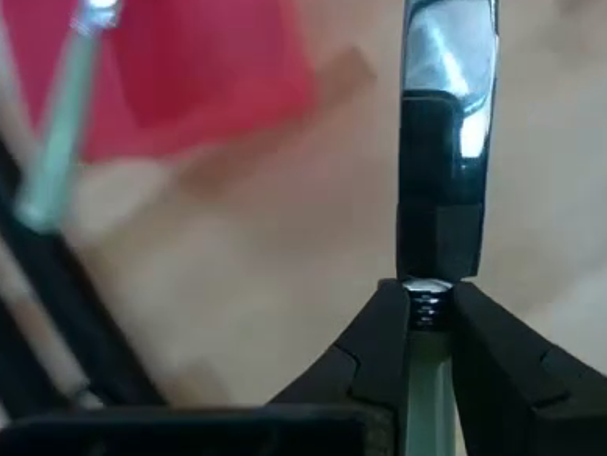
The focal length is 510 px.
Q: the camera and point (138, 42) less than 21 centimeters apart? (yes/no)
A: no
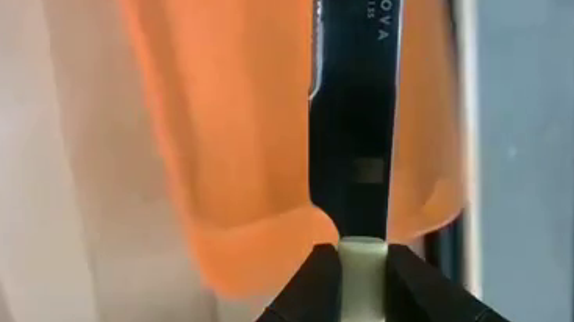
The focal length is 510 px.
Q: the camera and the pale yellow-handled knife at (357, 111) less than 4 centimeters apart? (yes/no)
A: no
